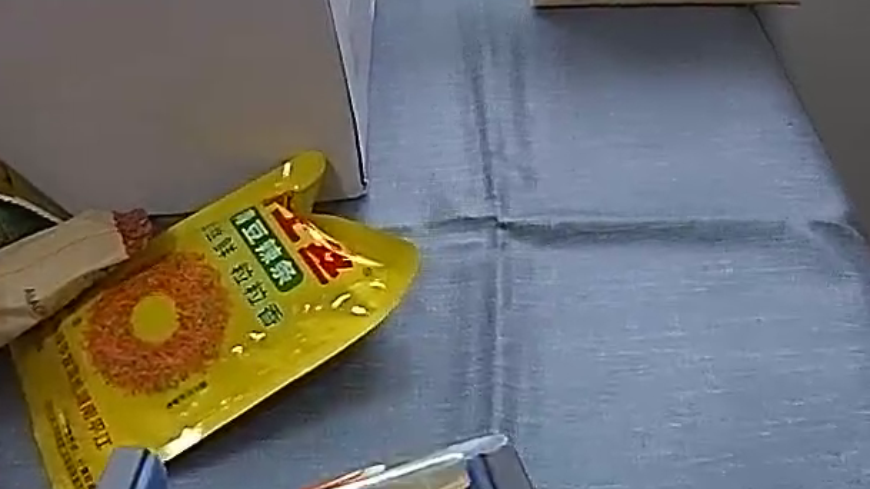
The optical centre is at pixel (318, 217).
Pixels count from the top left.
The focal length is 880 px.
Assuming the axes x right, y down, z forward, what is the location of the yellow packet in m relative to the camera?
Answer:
(-0.020, 0.015, 0.263)
